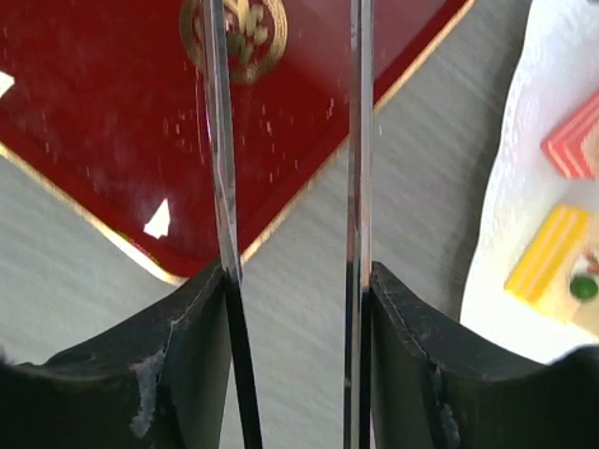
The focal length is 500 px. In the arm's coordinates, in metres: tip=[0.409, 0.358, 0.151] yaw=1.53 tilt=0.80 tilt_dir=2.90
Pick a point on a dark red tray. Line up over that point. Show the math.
Dark red tray: at (85, 19)
Spot straight below the gripper: (256, 224)
Error right in the picture ≈ -0.083 m
Error up in the picture ≈ 0.101 m
Picture right, in the arm's axes = (cos(yaw), sin(yaw)) = (cos(1.53), sin(1.53)) = (0.041, 0.999)
Picture up, in the arm's axes = (-sin(yaw), cos(yaw)) = (-0.999, 0.041)
Move = error right × picture right + error up × picture up = -0.083 × (0.041, 0.999) + 0.101 × (-0.999, 0.041) = (-0.104, -0.079) m
New position = tip + move = (0.409, 0.358) + (-0.104, -0.079) = (0.305, 0.279) m
Length of the move = √((-0.104)² + (-0.079)²) = 0.131 m
Lined up before the move (within 0.02 m)? 0.131 ≥ 0.02, so no
